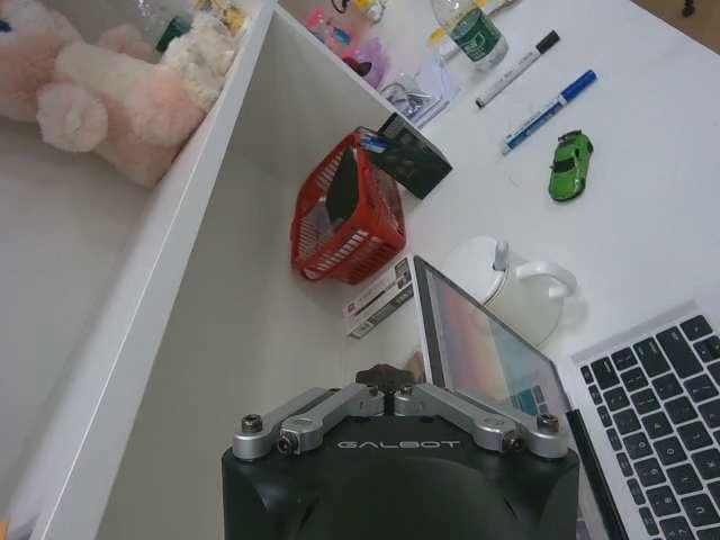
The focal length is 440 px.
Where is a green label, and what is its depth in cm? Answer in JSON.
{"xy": [476, 34], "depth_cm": 69.8}
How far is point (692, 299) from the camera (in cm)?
34.7
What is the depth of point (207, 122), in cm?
42.7
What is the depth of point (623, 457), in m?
0.330
